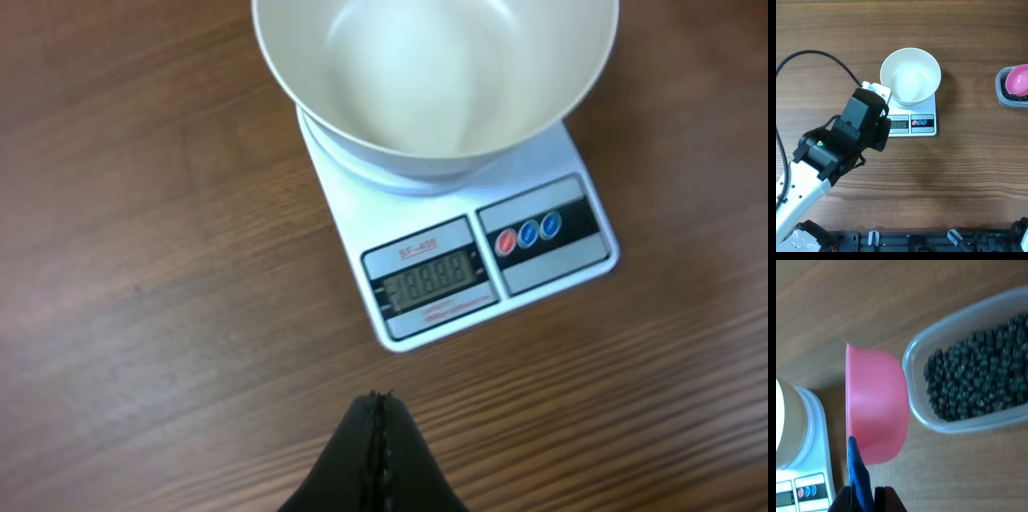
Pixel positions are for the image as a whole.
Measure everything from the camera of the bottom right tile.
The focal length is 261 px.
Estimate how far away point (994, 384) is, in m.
0.26
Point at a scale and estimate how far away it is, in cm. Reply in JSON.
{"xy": [796, 493], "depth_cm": 42.3}
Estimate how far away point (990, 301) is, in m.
0.25
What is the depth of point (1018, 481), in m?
0.28
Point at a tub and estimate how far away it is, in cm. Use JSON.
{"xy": [977, 427], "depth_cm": 24.3}
